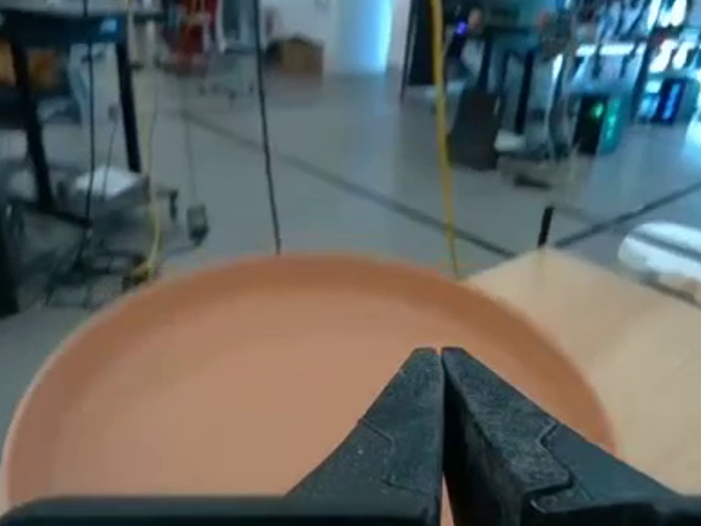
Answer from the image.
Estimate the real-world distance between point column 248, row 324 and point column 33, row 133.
approximately 102.4 in
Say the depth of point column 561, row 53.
approximately 150.0 in
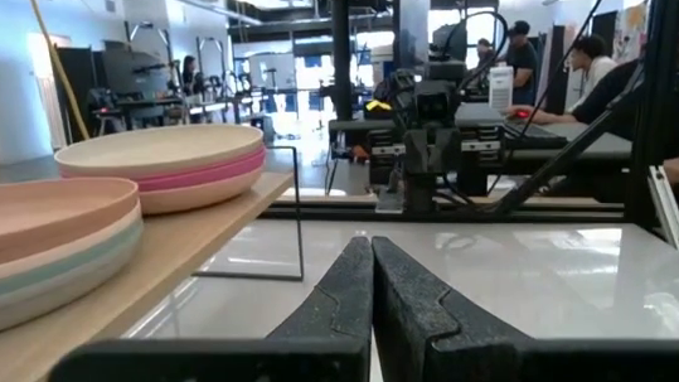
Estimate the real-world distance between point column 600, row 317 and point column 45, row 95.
approximately 243.2 in
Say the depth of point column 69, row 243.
approximately 8.0 in
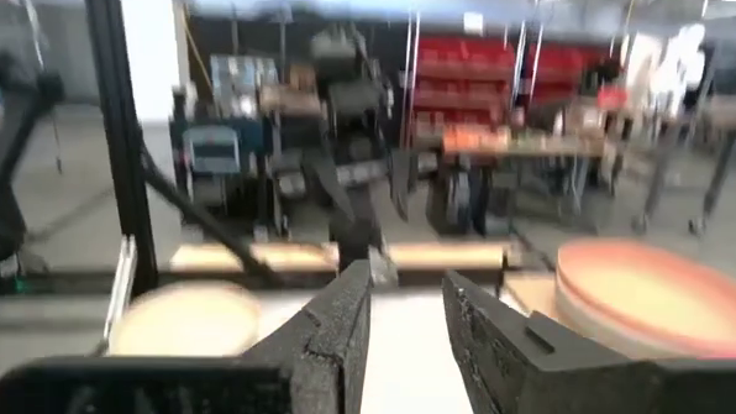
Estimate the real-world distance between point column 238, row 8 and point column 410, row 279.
approximately 164.3 in
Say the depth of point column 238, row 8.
approximately 158.5 in
